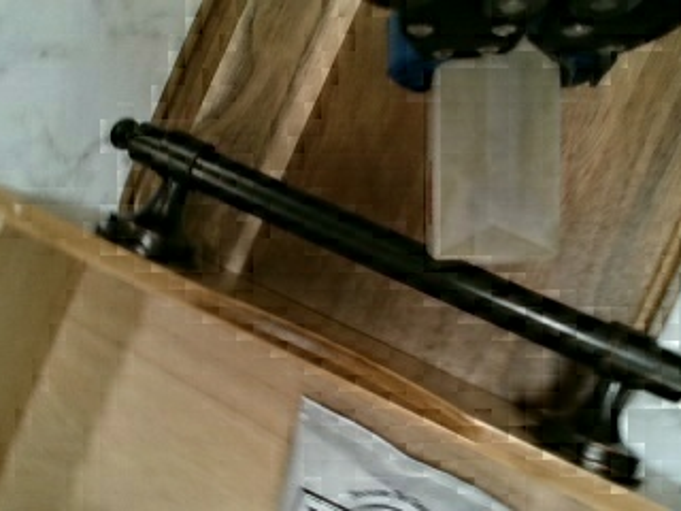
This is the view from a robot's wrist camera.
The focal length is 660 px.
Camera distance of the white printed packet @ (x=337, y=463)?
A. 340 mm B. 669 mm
A. 340 mm
